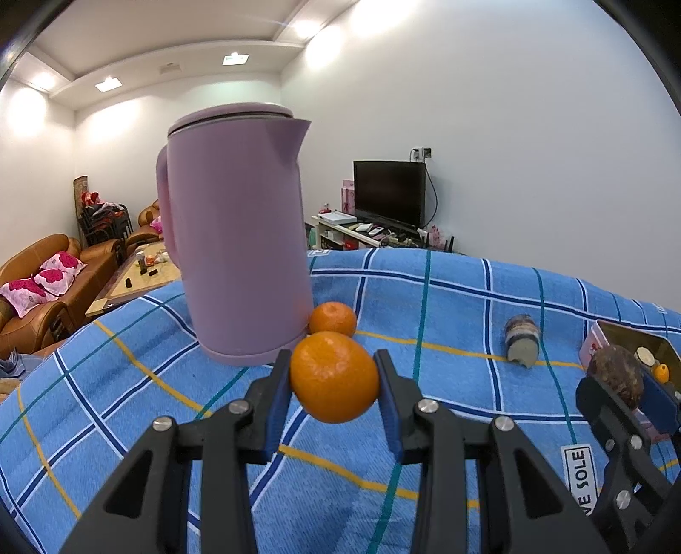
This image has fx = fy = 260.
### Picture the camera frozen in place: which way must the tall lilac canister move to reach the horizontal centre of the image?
right

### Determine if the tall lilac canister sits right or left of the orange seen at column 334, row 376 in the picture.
left

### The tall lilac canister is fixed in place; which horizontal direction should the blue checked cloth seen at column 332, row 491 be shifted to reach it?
left

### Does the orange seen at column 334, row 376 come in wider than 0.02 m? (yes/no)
yes

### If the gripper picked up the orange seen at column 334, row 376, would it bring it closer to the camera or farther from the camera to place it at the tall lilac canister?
farther

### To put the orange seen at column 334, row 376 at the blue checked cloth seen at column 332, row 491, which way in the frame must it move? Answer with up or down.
down

